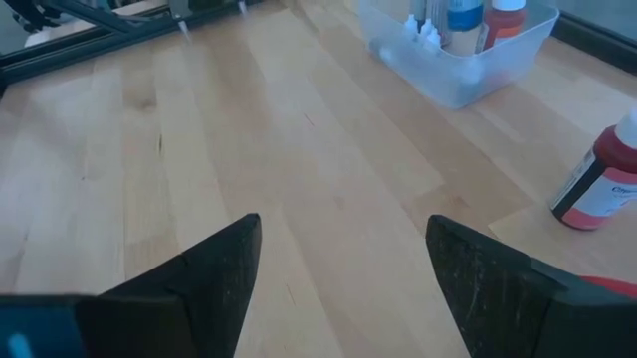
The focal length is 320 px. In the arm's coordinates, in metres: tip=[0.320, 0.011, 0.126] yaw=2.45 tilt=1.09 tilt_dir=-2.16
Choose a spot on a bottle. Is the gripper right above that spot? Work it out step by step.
Bottle: pixel (505, 15)
Where the gripper would land: (370, 340)
Offset right in the image: about 0.154 m
Offset up in the image: about 0.250 m
Image right, in the arm's axes = (cos(yaw), sin(yaw)) = (cos(2.45), sin(2.45)) = (-0.770, 0.638)
Image up, in the arm's axes = (-sin(yaw), cos(yaw)) = (-0.638, -0.770)
Move = offset right * image right + offset up * image up = 0.154 * (-0.770, 0.638) + 0.250 * (-0.638, -0.770) = (-0.278, -0.094) m
New position = tip + move = (0.320, 0.011) + (-0.278, -0.094) = (0.042, -0.083) m
Length of the move = sqrt((-0.278)^2 + (-0.094)^2) = 0.293 m
Lined up (within 0.02 m)? 0.293 >= 0.02, so no
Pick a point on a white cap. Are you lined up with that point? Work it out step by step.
White cap: pixel (627, 125)
Where the gripper would land: (370, 340)
Offset right in the image: about 0.158 m
Offset up in the image: about 0.082 m
Image right, in the arm's axes = (cos(yaw), sin(yaw)) = (cos(2.45), sin(2.45)) = (-0.770, 0.638)
Image up, in the arm's axes = (-sin(yaw), cos(yaw)) = (-0.638, -0.770)
Move = offset right * image right + offset up * image up = 0.158 * (-0.770, 0.638) + 0.082 * (-0.638, -0.770) = (-0.174, 0.038) m
New position = tip + move = (0.320, 0.011) + (-0.174, 0.038) = (0.146, 0.049) m
Length of the move = sqrt((-0.174)^2 + 0.038^2) = 0.178 m
Lined up (within 0.02 m)? 0.178 >= 0.02, so no
